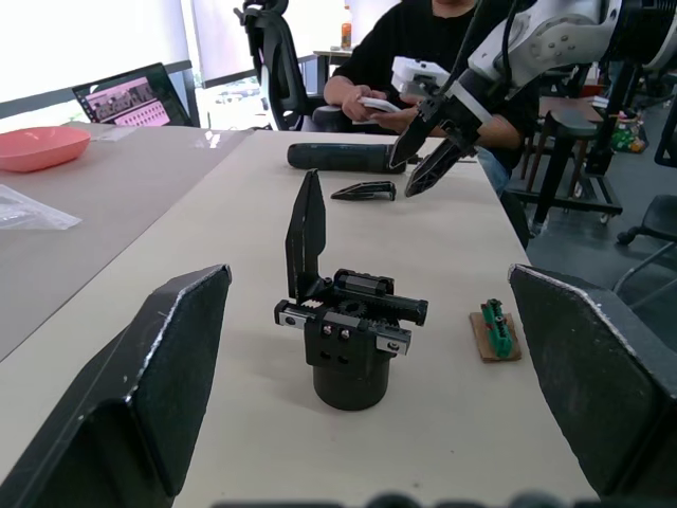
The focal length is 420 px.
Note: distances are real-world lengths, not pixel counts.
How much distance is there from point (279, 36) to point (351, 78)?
483 mm

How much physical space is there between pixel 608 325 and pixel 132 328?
78mm

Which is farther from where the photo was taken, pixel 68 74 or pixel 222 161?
pixel 68 74

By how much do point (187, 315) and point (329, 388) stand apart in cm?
18.4

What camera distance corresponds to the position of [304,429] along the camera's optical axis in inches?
9.42

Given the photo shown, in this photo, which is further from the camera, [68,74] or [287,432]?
[68,74]

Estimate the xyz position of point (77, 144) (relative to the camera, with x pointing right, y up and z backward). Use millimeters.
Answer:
(-393, 164, -635)

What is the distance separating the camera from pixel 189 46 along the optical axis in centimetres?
150.5

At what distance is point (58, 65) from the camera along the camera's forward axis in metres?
1.020

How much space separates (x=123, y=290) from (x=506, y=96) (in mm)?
409

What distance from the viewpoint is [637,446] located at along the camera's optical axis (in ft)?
0.203

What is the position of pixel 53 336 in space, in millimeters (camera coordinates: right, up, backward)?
(-208, -62, -306)

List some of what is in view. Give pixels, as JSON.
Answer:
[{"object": "person", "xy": [423, 43]}]

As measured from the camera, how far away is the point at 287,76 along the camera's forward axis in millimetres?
1475

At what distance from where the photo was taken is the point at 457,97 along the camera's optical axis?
1.368 feet

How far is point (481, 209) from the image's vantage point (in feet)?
1.623

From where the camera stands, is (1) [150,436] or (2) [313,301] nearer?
(1) [150,436]

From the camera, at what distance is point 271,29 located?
4.539ft
